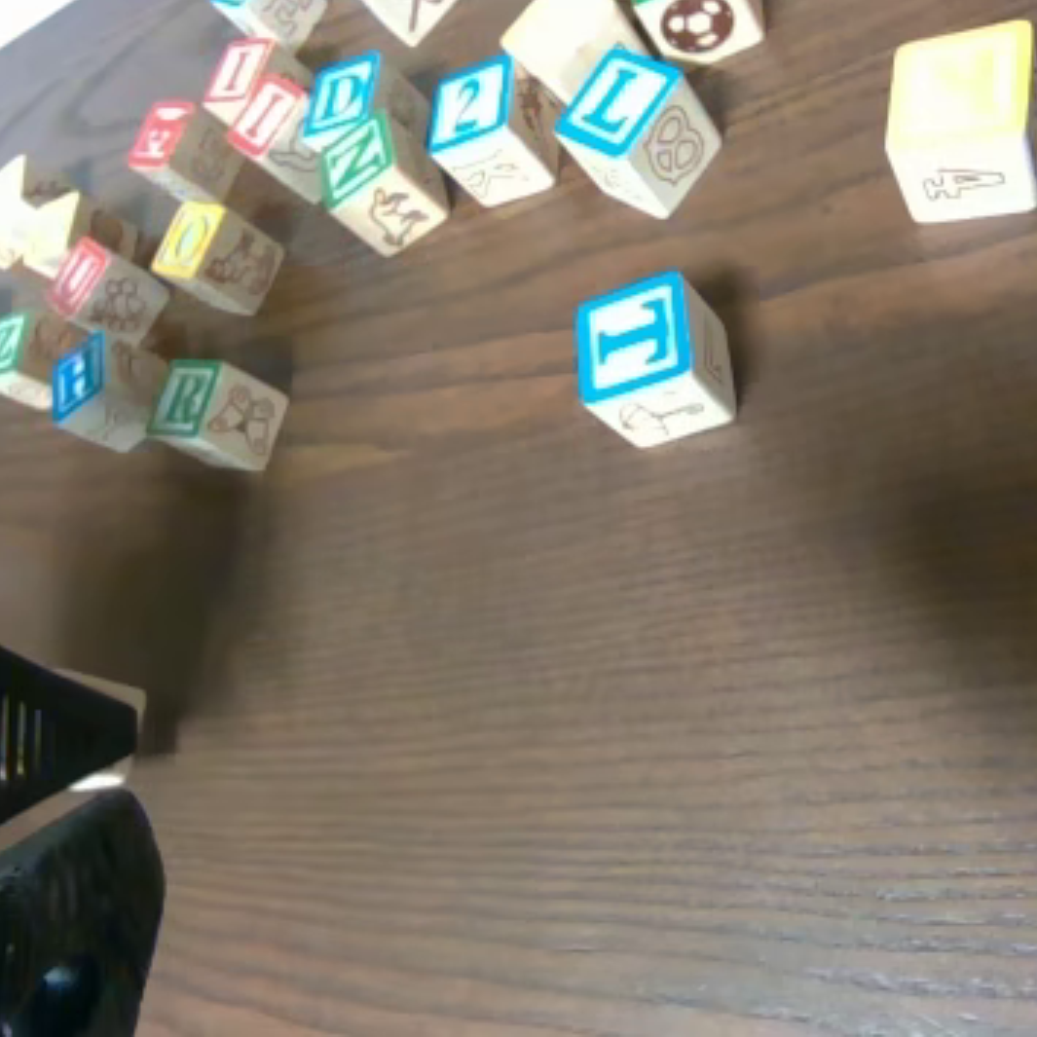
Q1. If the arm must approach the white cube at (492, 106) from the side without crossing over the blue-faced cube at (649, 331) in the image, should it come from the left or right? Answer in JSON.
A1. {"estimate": "left"}

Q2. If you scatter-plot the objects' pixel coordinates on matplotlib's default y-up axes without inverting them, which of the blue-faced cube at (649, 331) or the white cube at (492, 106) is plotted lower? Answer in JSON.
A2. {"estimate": "the white cube"}

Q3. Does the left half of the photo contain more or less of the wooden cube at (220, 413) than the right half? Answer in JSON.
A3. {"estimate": "more"}

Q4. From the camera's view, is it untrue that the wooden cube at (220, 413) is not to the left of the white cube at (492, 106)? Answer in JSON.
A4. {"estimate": "yes"}

